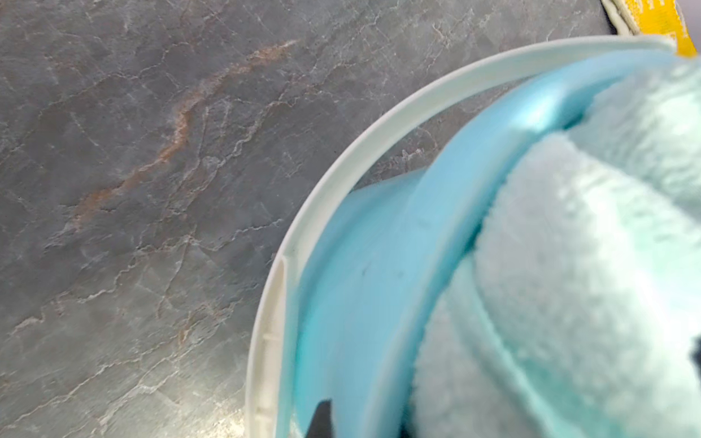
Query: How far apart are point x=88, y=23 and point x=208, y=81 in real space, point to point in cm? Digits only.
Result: 7.1
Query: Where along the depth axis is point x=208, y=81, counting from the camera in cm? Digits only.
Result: 24.4
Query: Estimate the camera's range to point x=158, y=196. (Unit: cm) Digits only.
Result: 22.9
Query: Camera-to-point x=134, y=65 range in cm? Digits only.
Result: 22.8
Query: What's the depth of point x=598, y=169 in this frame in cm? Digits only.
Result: 6.0
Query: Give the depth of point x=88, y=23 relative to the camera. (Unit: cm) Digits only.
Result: 22.0
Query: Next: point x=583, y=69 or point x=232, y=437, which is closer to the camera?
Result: point x=583, y=69
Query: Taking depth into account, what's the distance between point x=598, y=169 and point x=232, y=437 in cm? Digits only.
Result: 24.6
